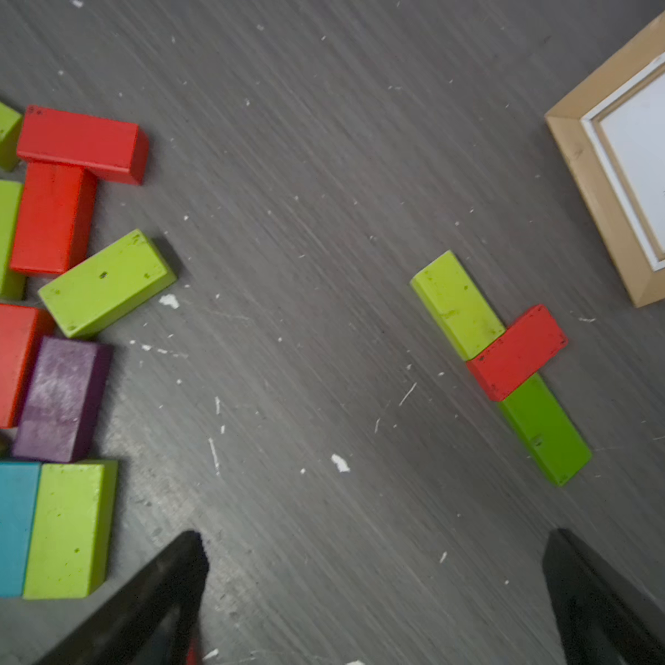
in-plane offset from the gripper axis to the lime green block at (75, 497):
left 16 cm; down 7 cm
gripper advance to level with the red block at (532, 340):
15 cm
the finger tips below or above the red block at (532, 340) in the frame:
below
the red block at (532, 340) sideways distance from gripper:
right 9 cm
